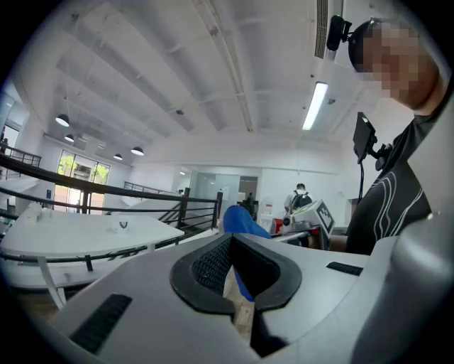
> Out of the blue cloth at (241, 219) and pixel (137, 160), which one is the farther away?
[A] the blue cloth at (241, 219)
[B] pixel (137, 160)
[B] pixel (137, 160)
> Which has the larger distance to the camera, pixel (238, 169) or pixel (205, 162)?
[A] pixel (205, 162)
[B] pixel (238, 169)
[B] pixel (238, 169)
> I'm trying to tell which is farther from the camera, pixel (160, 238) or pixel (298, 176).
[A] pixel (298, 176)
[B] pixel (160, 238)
[A] pixel (298, 176)
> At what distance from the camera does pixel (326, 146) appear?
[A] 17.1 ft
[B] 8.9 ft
[B] 8.9 ft
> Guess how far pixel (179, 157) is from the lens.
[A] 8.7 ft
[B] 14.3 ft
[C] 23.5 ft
[B] 14.3 ft
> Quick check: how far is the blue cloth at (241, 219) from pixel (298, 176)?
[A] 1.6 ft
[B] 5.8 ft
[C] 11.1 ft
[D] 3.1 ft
[C] 11.1 ft
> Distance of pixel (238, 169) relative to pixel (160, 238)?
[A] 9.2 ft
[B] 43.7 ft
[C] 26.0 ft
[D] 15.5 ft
[D] 15.5 ft
